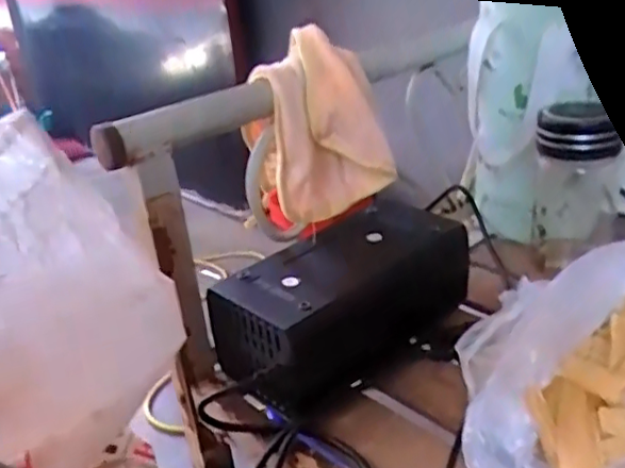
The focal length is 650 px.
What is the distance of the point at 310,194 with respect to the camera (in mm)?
544

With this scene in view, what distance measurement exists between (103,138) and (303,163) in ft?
0.510

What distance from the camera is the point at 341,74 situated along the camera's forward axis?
20.34 inches

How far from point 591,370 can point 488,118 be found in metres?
0.283

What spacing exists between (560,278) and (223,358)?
0.897ft

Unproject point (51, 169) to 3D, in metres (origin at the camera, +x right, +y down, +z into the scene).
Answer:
(-0.133, -0.033, 0.334)

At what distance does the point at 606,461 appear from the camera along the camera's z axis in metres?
0.395

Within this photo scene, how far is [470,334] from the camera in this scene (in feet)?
1.600

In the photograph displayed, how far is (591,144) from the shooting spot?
0.515 meters

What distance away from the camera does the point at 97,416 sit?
0.353 metres

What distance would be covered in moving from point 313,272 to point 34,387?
0.221 m

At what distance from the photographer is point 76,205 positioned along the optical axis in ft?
1.103

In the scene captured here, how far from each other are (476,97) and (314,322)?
27.6 cm

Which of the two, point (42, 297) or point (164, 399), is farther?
point (164, 399)

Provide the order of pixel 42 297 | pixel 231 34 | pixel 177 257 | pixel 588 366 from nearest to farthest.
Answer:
pixel 42 297
pixel 588 366
pixel 177 257
pixel 231 34

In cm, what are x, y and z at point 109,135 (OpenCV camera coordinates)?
(-13.6, -6.6, 43.8)

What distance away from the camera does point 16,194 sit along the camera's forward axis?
1.078 ft

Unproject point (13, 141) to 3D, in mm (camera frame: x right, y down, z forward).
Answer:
(-153, -47, 334)

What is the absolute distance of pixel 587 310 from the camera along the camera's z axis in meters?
0.479

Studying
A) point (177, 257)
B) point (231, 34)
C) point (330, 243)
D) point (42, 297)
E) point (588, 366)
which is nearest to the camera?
point (42, 297)

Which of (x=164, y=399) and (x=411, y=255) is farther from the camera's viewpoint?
(x=164, y=399)

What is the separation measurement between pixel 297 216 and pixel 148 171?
0.137 metres
